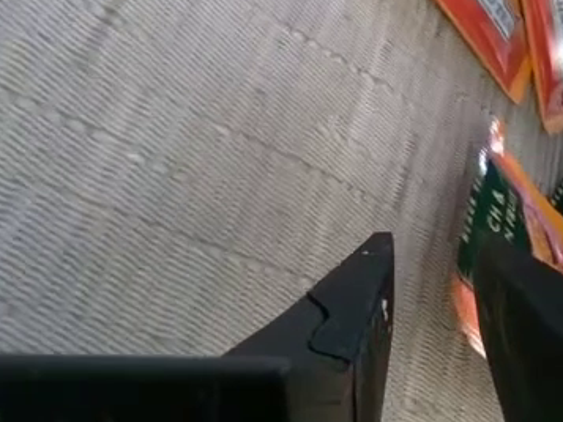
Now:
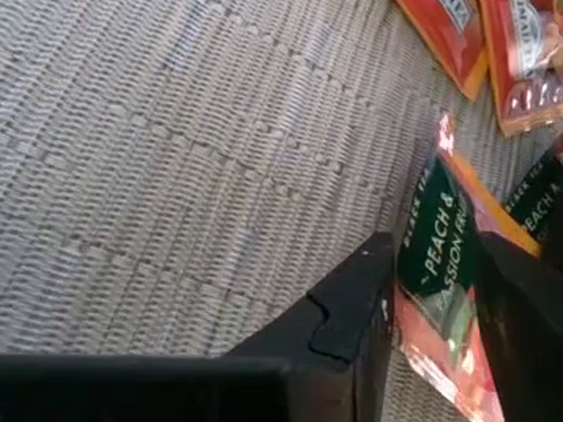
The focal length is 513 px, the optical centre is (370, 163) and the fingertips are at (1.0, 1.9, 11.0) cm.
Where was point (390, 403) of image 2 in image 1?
[453, 380]
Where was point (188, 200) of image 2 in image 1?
[283, 205]
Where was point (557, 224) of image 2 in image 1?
out of view
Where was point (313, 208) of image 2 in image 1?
[383, 208]
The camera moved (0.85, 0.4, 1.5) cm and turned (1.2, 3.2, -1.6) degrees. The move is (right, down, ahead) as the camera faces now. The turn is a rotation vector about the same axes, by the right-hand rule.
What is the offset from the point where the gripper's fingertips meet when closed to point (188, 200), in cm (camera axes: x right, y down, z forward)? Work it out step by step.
In image 1: (283, 205)
Lens distortion: small
Corrected for the turn = (283, 205) rotated by (-1.2, -3.2, 1.6) degrees = (252, 213)
Parallax in x = 252 - 188 = 64 px
Pixels from centre = 252 - 370 = -118 px
Depth = (focal length * move right - pixels from centre * move ahead) / parallax = (513 * 0.85 - (-118) * 1.5) / 64 = (436.05 - (-177)) / 64 = 613.05 / 64 = 9.6 cm
Right of the camera = (x - centre x) * depth / focal length = (188 - 370) * 9.6 / 513 = -3.4 cm
Down from the camera = (y - centre y) * depth / focal length = (200 - 163) * 9.6 / 513 = 0.7 cm
From the fingertips = (right, down, depth) - fingertips = (-3.4, 0.7, 9.6) - (1.0, 1.9, 11.0) = (-4.4, -1.2, -1.4) cm
Between the fingers? maybe
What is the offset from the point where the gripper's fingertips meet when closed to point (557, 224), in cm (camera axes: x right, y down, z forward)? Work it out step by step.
In image 1: out of view, so can't triangulate
Estimated depth ~ 15.4 cm
Right of the camera = (x - centre x) * depth / focal length = (557 - 370) * 15.4 / 513 = 5.6 cm
Down from the camera = (y - centre y) * depth / focal length = (224 - 163) * 15.4 / 513 = 1.8 cm
From the fingertips = (right, down, depth) - fingertips = (5.6, 1.8, 15.4) - (1.0, 1.9, 11.0) = (4.6, -0.1, 4.4) cm
Between the fingers? no
